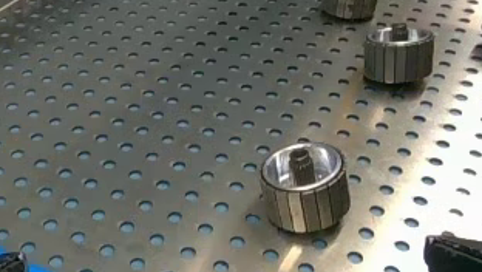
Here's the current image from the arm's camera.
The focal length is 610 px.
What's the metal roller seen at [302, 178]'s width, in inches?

About 1.3 inches.

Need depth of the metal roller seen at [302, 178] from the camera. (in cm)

Roughly 25.3 centimeters from the viewpoint.

